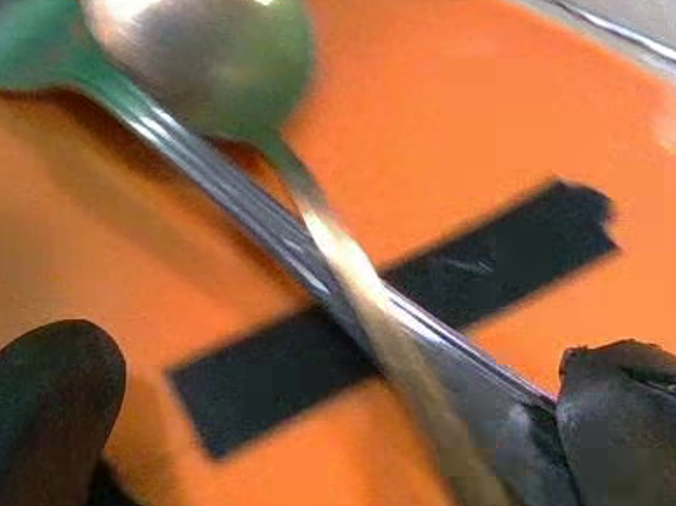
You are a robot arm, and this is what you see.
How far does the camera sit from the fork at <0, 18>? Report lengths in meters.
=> Roughly 0.128 meters.
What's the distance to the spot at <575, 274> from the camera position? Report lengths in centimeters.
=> About 13.1 centimeters.
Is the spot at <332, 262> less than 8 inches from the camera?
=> Yes.
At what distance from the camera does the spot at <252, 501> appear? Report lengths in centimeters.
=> Roughly 10.3 centimeters.
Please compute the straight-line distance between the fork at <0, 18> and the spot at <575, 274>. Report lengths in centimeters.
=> It comes to 11.3 centimeters.
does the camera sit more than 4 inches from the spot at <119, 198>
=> Yes.
